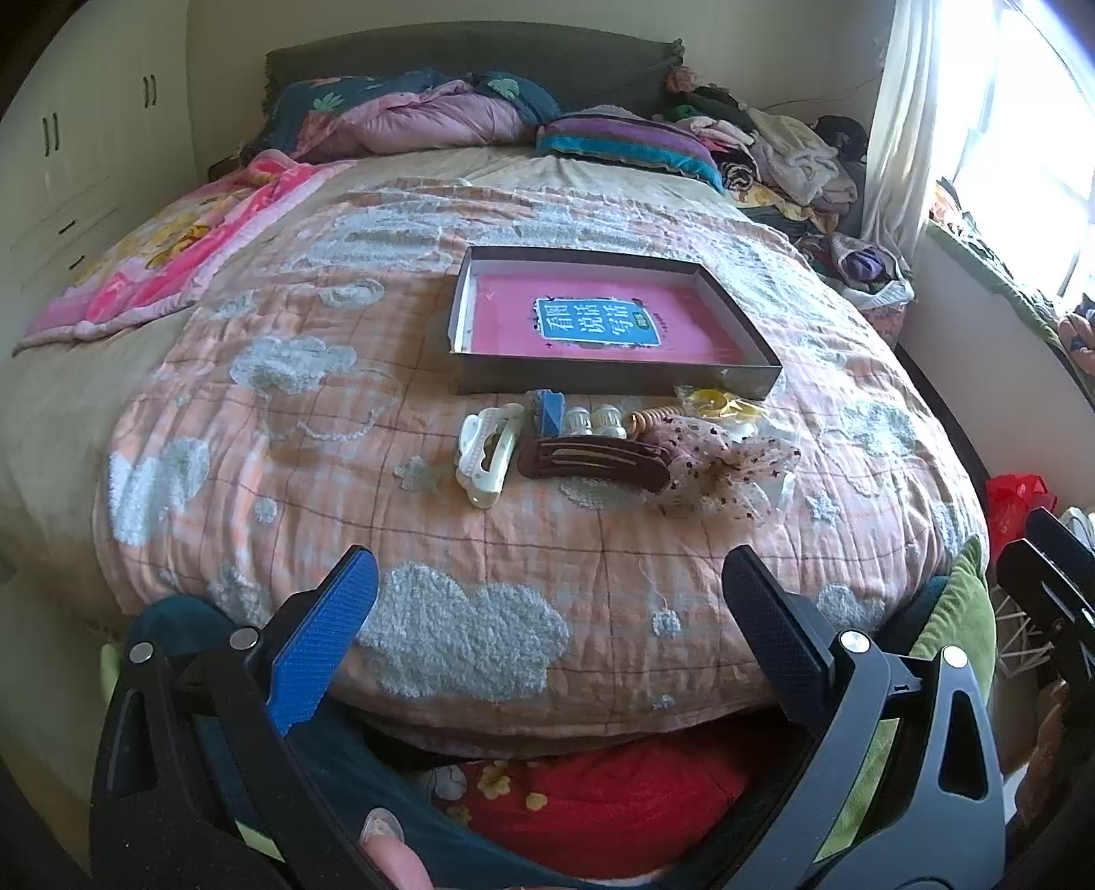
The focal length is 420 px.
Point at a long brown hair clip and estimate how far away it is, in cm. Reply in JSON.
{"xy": [592, 462], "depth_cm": 29.2}
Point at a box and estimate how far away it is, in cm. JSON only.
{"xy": [602, 380], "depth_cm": 34.2}
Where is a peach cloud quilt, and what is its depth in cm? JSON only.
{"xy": [479, 541], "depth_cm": 26.1}
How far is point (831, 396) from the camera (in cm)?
39.6
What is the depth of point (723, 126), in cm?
130.1
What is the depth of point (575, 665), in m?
0.23
